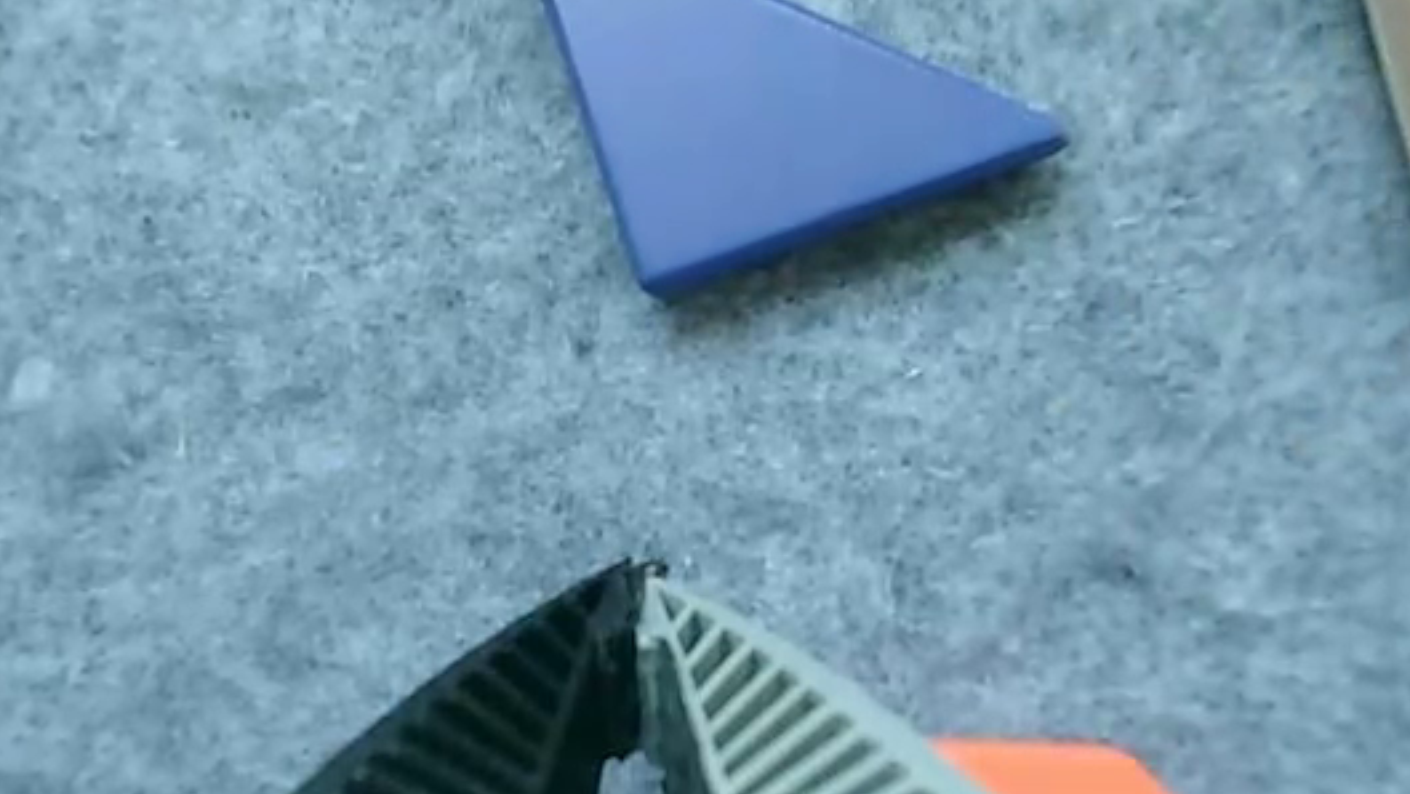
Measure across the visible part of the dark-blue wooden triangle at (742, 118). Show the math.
True span ≈ 3.3 cm
Edges: (664, 296), (793, 3)
Span in the image = √((793 − 664)² + (296 − 3)²) = 320 px
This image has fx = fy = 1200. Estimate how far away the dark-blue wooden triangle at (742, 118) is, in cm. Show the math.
Depth = focal length × true span ÷ span in the image = 1200 × 3.3 ÷ 320 = 12.4 cm
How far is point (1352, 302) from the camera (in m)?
0.12
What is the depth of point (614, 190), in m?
0.13
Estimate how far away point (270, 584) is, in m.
0.14
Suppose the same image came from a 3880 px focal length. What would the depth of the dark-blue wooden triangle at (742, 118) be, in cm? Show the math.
Depth = focal length × true span ÷ span in the image = 3880 × 3.3 ÷ 320 = 40.0 cm
